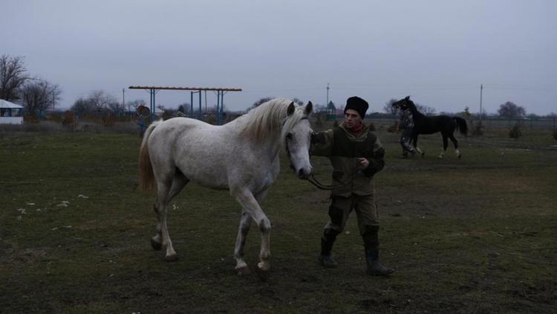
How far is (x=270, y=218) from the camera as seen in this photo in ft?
27.6

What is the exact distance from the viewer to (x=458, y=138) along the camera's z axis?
105 ft

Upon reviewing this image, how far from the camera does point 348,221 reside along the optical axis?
8273 mm

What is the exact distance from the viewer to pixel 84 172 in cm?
1381

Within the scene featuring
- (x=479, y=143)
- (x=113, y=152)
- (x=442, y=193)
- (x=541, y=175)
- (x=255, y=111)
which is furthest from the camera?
(x=479, y=143)

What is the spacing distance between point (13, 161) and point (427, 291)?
13.9 meters

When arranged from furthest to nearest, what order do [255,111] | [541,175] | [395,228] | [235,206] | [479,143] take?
[479,143] → [541,175] → [235,206] → [395,228] → [255,111]

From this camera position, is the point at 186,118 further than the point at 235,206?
No

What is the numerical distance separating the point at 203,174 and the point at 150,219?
116 inches

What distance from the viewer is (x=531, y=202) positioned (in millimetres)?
10289

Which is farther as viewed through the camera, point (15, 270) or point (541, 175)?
point (541, 175)

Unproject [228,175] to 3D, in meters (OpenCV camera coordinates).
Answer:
(-0.51, 0.19, 5.34)

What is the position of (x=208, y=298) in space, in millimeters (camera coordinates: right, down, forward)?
(-607, 1223, 4543)

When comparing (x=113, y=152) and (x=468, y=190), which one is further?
(x=113, y=152)

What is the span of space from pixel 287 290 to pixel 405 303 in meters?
1.06

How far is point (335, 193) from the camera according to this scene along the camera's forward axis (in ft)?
17.7

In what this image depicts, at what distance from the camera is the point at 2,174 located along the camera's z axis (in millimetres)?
12914

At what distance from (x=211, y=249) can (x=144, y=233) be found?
4.45ft

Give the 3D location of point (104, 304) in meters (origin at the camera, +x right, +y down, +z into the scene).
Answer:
(-1.45, 1.22, 4.36)

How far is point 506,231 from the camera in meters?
7.44

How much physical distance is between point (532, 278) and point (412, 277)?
1192 mm

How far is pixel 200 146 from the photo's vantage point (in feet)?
18.5

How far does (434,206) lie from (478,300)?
5.44 meters
